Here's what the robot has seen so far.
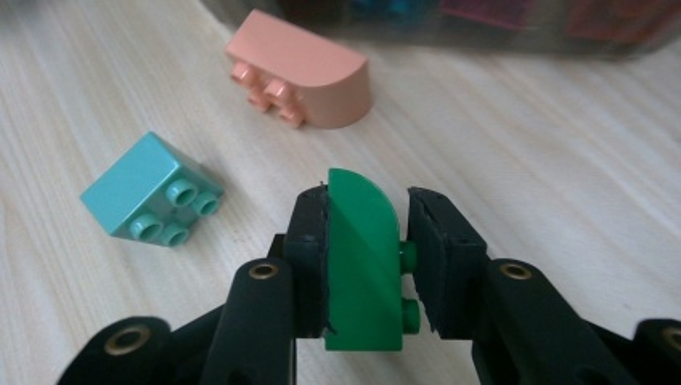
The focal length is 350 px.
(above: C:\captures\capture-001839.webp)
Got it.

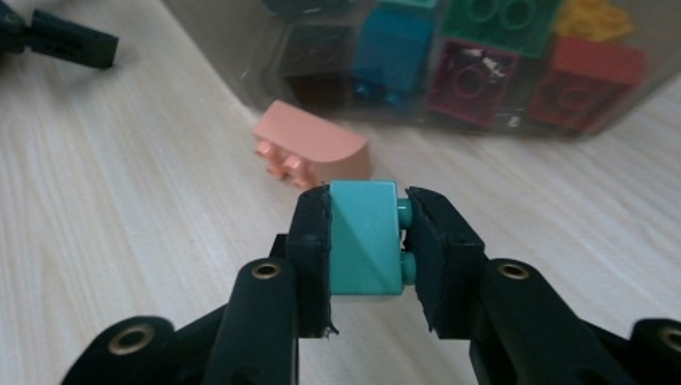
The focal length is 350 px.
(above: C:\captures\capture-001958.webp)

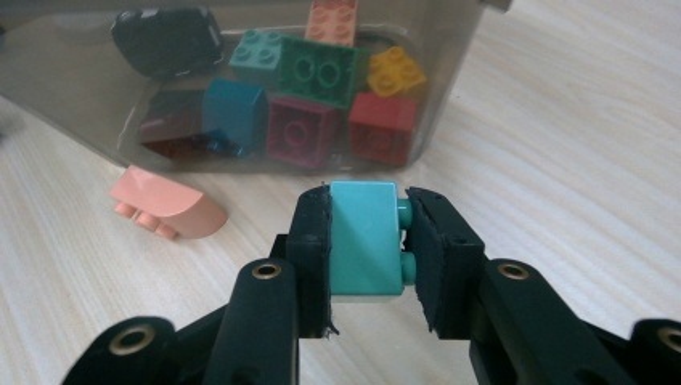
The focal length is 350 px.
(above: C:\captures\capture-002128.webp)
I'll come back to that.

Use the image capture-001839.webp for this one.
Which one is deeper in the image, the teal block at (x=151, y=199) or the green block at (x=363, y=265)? The teal block.
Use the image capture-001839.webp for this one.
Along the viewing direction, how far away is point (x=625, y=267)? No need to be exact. 115 mm.
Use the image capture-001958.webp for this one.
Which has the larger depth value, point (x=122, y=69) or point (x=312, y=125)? Point (x=122, y=69).
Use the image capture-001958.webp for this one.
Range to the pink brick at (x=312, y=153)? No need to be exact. 142 mm.
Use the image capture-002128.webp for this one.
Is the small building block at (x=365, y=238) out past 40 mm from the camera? Yes.
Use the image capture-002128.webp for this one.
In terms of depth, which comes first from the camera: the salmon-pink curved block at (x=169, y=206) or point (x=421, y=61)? Point (x=421, y=61).
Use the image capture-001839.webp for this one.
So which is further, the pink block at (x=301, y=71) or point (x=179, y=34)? Point (x=179, y=34).
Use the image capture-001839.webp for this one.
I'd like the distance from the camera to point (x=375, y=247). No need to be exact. 91 mm.
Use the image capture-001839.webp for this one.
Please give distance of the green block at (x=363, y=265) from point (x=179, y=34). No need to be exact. 149 mm.
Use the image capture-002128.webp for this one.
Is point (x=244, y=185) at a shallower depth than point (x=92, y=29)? No.
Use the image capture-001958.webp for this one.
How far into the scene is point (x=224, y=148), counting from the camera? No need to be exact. 188 mm.
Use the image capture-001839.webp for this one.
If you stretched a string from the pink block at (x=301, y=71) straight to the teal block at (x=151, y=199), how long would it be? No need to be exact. 64 mm.
